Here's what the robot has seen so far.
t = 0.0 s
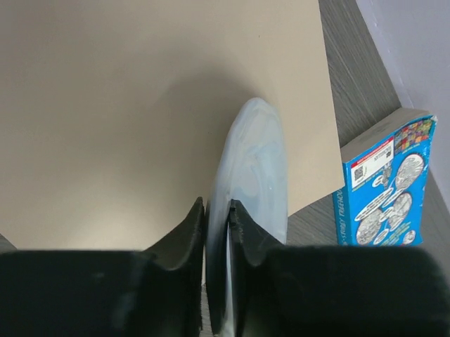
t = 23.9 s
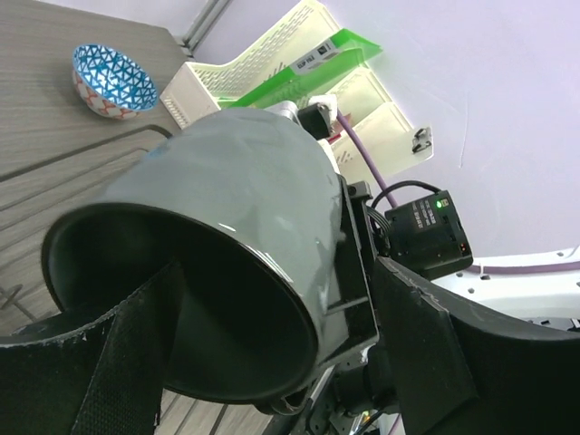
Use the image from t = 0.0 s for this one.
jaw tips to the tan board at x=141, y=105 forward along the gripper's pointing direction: 0.05 m
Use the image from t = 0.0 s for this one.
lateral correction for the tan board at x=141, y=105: 0.04 m to the left
